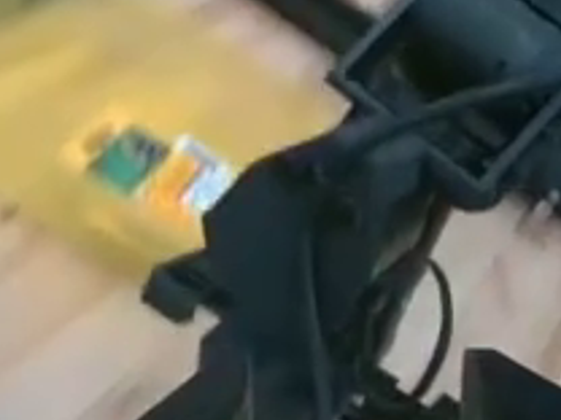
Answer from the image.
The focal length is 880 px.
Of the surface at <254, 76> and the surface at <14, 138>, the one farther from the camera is the surface at <254, 76>.
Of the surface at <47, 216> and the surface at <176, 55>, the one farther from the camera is the surface at <176, 55>.
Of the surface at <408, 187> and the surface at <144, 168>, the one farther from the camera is the surface at <144, 168>.
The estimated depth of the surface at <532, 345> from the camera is 24.8 in.
